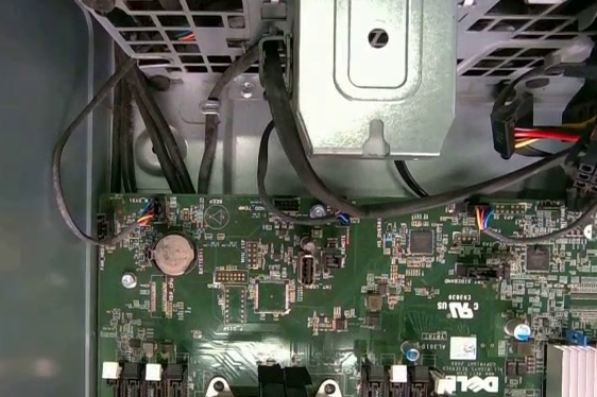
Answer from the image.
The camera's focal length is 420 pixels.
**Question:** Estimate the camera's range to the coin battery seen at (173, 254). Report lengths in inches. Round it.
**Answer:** I'd estimate 8 inches.

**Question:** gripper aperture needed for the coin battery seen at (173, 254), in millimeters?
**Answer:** roughly 22 millimeters

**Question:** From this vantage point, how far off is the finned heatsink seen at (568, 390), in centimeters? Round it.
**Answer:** Its depth is about 20 centimeters.

